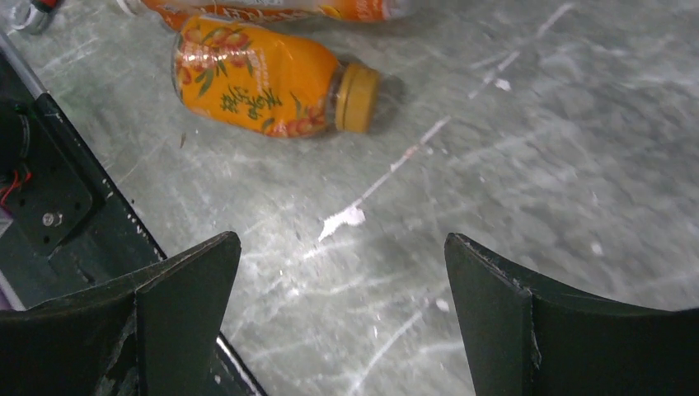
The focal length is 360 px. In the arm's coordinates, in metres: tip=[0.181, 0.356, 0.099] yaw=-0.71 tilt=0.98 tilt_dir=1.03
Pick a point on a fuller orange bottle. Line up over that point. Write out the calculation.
Fuller orange bottle: at (260, 80)
Spot straight below the gripper: (380, 236)
Error right in the image: about -0.057 m
Error up in the image: about 0.088 m
Image right, in the arm's axes = (cos(yaw), sin(yaw)) = (cos(-0.71), sin(-0.71)) = (0.758, -0.652)
Image up, in the arm's axes = (-sin(yaw), cos(yaw)) = (0.652, 0.758)
Move = error right * image right + error up * image up = -0.057 * (0.758, -0.652) + 0.088 * (0.652, 0.758) = (0.014, 0.104) m
New position = tip + move = (0.181, 0.356) + (0.014, 0.104) = (0.195, 0.460) m
Length of the move = sqrt(0.014^2 + 0.104^2) = 0.105 m
Lined up before the move (within 0.02 m)? 0.105 >= 0.02, so no
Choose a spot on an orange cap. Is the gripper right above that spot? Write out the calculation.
Orange cap: at (358, 94)
Spot straight below the gripper: (380, 236)
Error right in the image: about -0.005 m
Error up in the image: about 0.080 m
Image right, in the arm's axes = (cos(yaw), sin(yaw)) = (cos(-0.71), sin(-0.71)) = (0.758, -0.652)
Image up, in the arm's axes = (-sin(yaw), cos(yaw)) = (0.652, 0.758)
Move = error right * image right + error up * image up = -0.005 * (0.758, -0.652) + 0.080 * (0.652, 0.758) = (0.048, 0.064) m
New position = tip + move = (0.181, 0.356) + (0.048, 0.064) = (0.229, 0.420) m
Length of the move = sqrt(0.048^2 + 0.064^2) = 0.080 m
Lined up (within 0.02 m)? 0.080 >= 0.02, so no
